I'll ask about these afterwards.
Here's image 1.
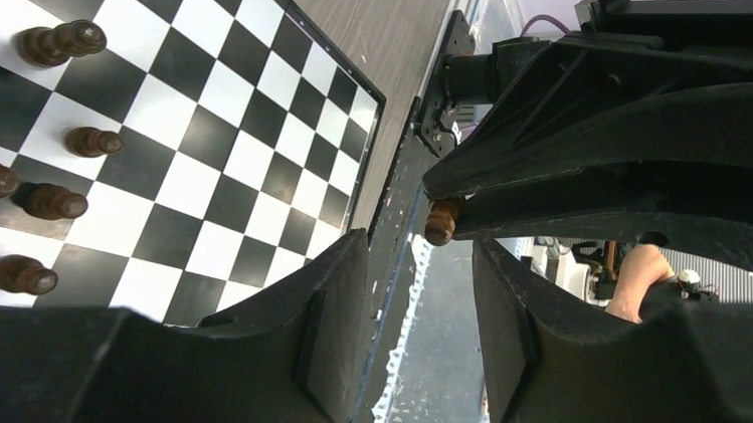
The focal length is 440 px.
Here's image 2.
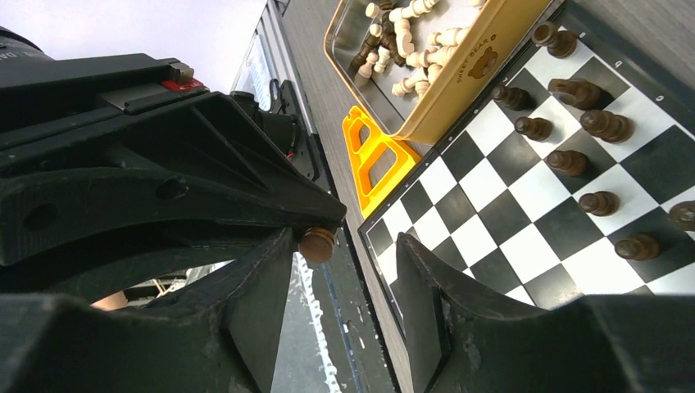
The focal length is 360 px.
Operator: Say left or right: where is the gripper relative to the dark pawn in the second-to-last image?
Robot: right
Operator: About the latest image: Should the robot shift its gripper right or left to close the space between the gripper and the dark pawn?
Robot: right
